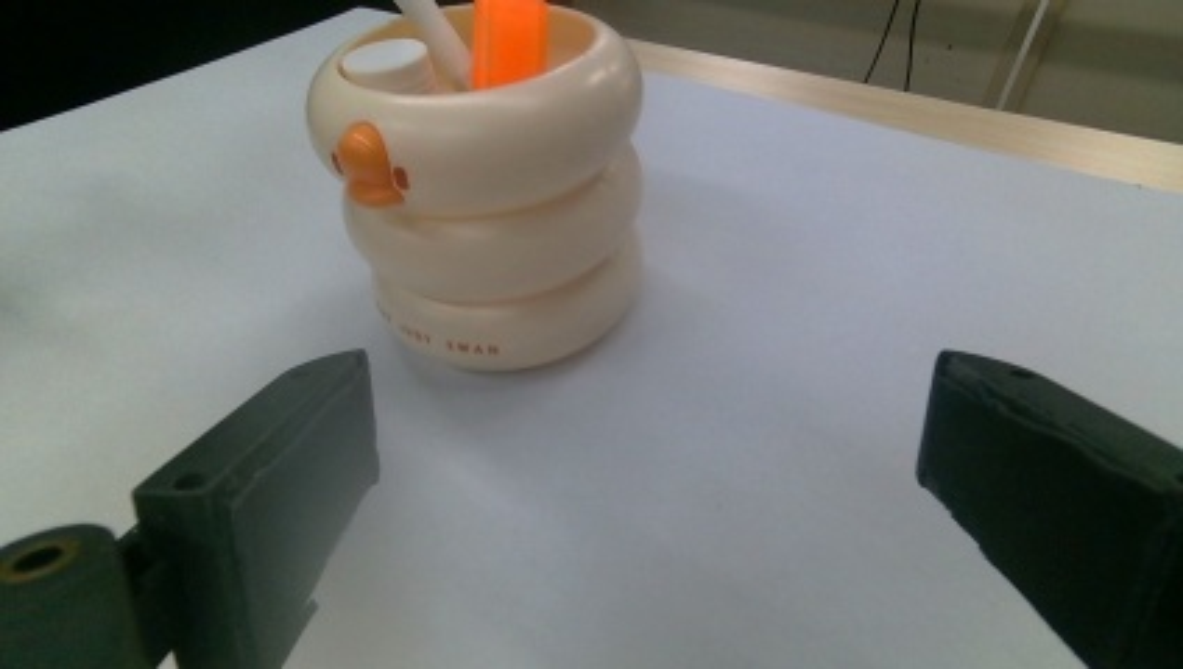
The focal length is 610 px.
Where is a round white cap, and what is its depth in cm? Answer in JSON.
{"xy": [389, 65], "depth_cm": 17.3}
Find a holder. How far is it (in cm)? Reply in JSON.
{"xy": [489, 210], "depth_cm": 16.8}
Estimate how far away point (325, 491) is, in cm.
7.6
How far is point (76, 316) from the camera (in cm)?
25.8
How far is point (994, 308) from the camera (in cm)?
22.5
